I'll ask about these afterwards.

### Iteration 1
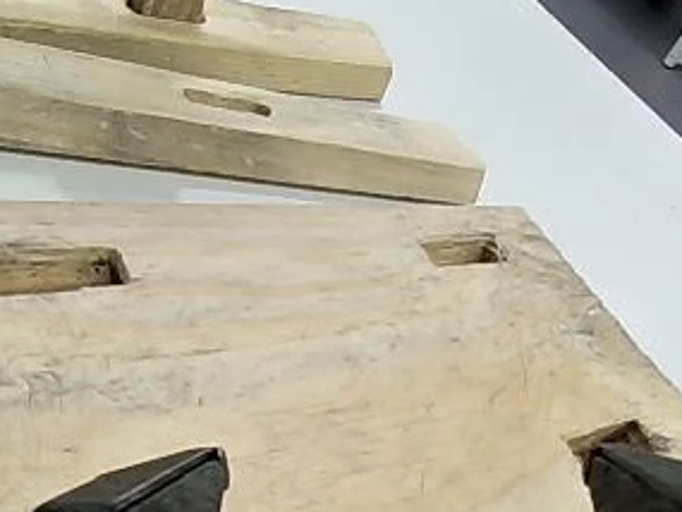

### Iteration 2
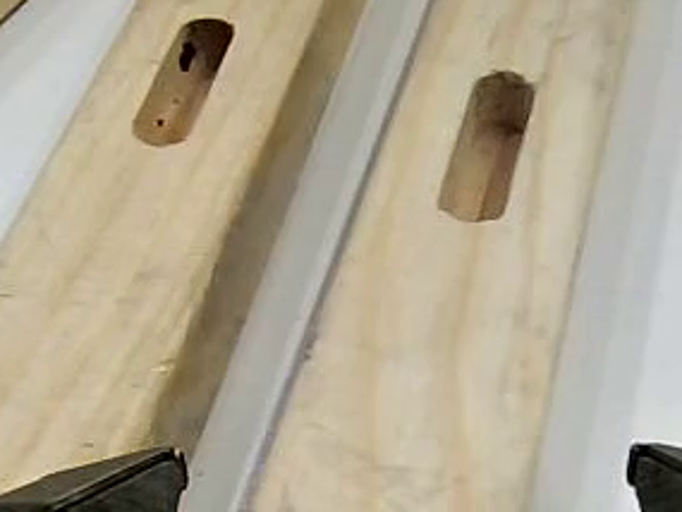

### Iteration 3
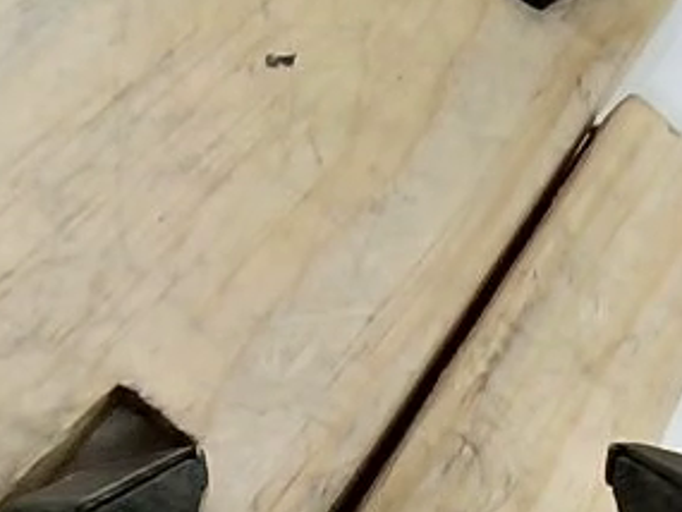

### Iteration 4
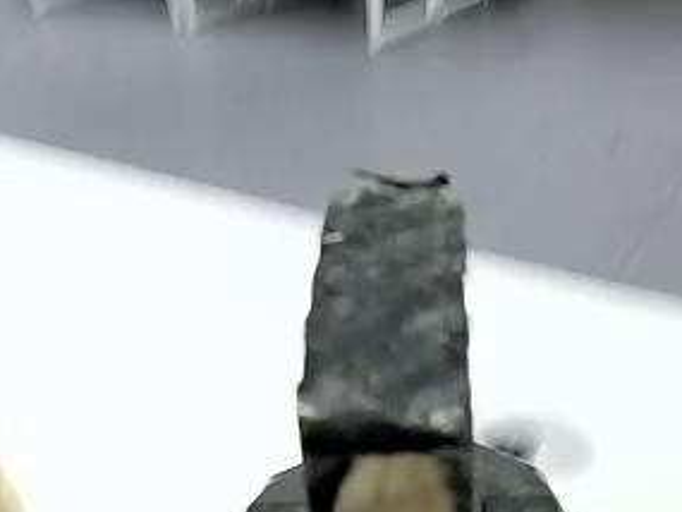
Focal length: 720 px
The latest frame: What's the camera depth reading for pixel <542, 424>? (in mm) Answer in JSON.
{"result_mm": 322}
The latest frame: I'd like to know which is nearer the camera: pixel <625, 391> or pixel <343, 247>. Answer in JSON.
{"result": "pixel <343, 247>"}
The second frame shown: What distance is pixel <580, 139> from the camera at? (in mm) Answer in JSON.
{"result_mm": 133}
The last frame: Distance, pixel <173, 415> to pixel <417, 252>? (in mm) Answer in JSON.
{"result_mm": 310}
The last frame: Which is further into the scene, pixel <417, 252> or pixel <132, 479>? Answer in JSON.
{"result": "pixel <132, 479>"}
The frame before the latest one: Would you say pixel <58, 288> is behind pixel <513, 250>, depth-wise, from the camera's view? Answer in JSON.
{"result": false}
